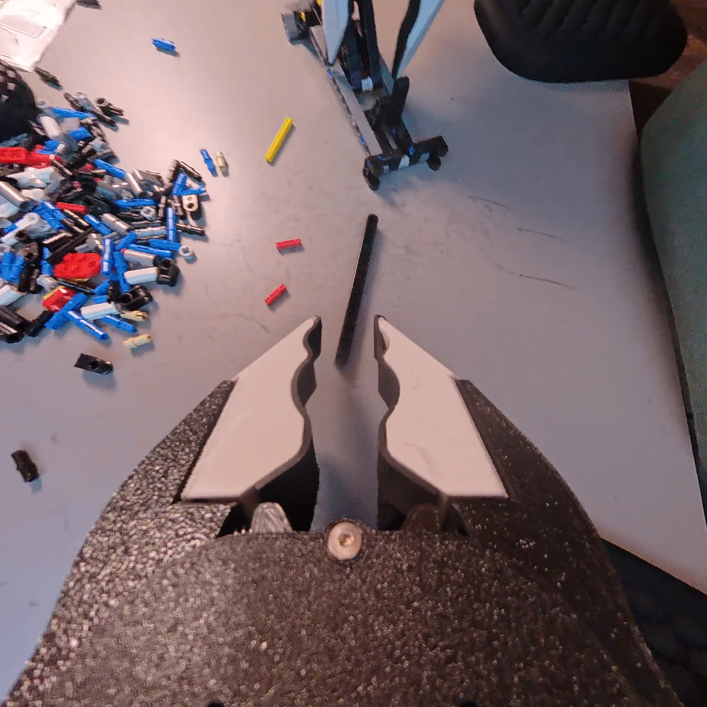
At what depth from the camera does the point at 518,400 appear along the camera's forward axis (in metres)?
0.179

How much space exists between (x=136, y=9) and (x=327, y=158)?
19.8 cm

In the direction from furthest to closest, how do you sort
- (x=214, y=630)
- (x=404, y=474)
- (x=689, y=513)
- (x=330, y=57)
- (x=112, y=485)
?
(x=330, y=57) > (x=689, y=513) > (x=112, y=485) > (x=404, y=474) > (x=214, y=630)

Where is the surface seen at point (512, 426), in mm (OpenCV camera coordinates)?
(43, 20, 80)

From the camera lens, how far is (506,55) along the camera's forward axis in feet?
0.815

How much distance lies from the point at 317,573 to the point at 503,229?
232mm

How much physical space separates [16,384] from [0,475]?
0.146 feet

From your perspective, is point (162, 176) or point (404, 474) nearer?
point (404, 474)

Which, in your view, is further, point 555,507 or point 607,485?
point 607,485

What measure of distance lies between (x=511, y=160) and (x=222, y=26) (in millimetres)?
250

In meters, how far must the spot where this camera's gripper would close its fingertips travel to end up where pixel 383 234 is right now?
0.084

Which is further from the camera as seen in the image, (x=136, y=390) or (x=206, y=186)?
(x=206, y=186)

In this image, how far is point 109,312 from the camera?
0.164m

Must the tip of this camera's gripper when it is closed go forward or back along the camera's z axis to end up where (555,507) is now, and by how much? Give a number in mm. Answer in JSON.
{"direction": "back", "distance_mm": 91}

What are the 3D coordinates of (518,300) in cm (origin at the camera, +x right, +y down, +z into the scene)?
(11.0, -3.5, 19.7)

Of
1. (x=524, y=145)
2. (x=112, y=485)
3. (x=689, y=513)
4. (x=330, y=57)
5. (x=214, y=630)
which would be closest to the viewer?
(x=214, y=630)

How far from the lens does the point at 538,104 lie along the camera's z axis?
0.246 meters

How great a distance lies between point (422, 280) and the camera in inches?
7.64

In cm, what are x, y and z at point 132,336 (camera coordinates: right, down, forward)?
(-12.4, -1.0, 16.7)

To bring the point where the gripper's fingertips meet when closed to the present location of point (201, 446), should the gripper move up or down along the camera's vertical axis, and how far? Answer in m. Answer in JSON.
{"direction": "down", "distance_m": 0.037}

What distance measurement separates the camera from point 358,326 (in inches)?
7.16

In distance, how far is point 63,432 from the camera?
0.495ft

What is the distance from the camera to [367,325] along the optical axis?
183mm

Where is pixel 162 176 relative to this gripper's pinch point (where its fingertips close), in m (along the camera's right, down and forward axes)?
(-0.126, -0.102, 0.043)

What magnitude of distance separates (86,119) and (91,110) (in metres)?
0.013

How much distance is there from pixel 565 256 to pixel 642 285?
0.058m

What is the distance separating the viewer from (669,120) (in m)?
0.211
